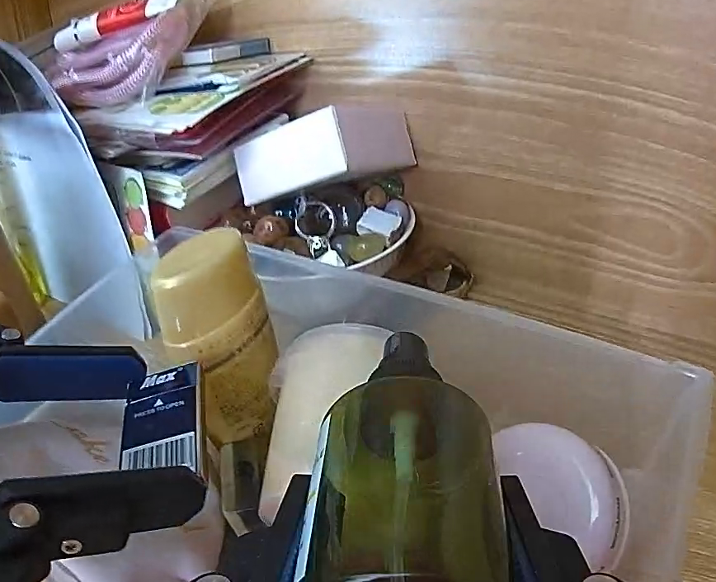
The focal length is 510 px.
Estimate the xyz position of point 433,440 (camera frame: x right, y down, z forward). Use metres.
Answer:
(0.014, 0.027, 0.090)

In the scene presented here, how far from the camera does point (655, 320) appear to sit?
26.6cm

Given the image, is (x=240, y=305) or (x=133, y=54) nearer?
(x=240, y=305)

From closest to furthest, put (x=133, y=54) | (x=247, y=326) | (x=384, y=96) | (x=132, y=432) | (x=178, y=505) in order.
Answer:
(x=178, y=505)
(x=132, y=432)
(x=247, y=326)
(x=133, y=54)
(x=384, y=96)

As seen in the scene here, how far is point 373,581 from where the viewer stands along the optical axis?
2.59 inches

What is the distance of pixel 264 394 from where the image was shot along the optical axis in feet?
0.66

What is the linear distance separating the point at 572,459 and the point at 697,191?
0.571ft

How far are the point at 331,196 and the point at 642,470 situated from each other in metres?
0.20

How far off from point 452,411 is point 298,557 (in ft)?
0.14

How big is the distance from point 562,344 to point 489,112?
15.0 centimetres

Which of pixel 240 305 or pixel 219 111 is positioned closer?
pixel 240 305

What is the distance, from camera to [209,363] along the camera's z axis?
0.17 m

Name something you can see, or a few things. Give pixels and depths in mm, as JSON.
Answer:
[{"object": "dark green spray bottle", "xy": [406, 479], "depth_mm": 82}, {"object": "pink round case", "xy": [567, 487], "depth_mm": 130}]

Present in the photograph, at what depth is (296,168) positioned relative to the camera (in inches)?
9.85

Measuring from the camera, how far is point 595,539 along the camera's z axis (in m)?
0.12

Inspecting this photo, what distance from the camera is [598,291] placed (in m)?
0.28

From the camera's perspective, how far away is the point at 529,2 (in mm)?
215

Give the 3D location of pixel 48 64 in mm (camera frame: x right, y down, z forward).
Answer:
(-215, -164, 281)
